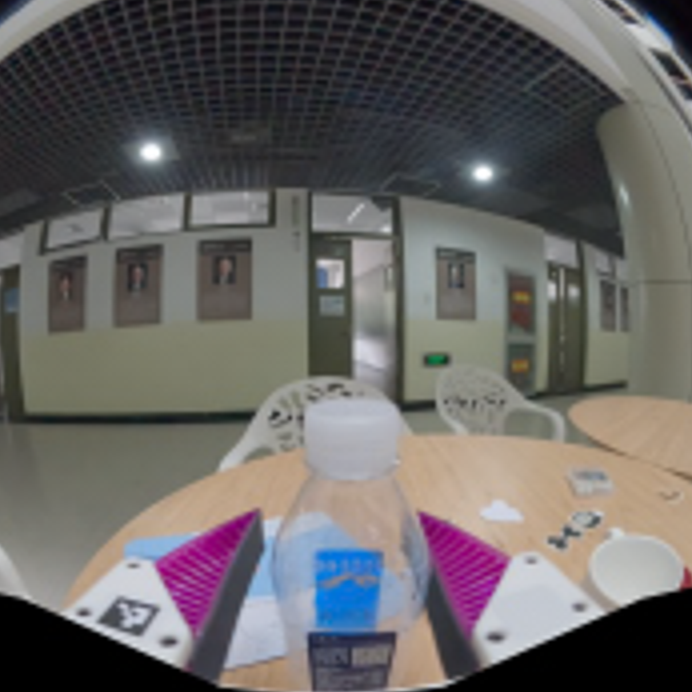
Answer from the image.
Q: distance between the surface at x=374, y=362 and the surface at x=314, y=338? No need to be exact. Spell it out. -> eighty-four centimetres
Quick one: depth of the surface at x=94, y=530? No need to be exact. Spell it out. -> one hundred forty-eight centimetres
Camera distance of the surface at x=230, y=134? No need to be exact. Spell it out. -> two hundred thirty-one centimetres
